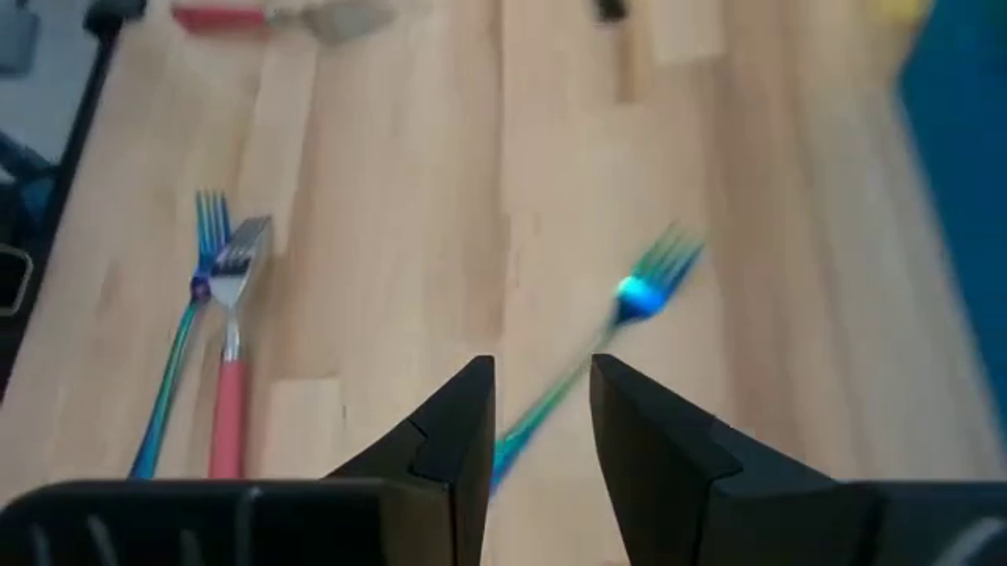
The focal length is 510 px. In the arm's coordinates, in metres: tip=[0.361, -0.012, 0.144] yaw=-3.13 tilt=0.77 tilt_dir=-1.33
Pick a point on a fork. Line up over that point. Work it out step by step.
Fork: at (211, 205)
Spot straight below the gripper: (591, 438)
Error right in the image ~ -0.244 m
Error up in the image ~ 0.156 m
Image right, in the arm's axes = (cos(yaw), sin(yaw)) = (cos(-3.13), sin(-3.13)) = (-1.000, -0.012)
Image up, in the arm's axes = (-sin(yaw), cos(yaw)) = (0.012, -1.000)
Move = error right * image right + error up * image up = -0.244 * (-1.000, -0.012) + 0.156 * (0.012, -1.000) = (0.246, -0.153) m
Target = tip + move = (0.361, -0.012) + (0.246, -0.153) = (0.607, -0.165) m
Length of the move = sqrt(0.246**2 + (-0.153)**2) = 0.290 m
Lined up to begin with (within 0.02 m)? 0.290 >= 0.02, so no
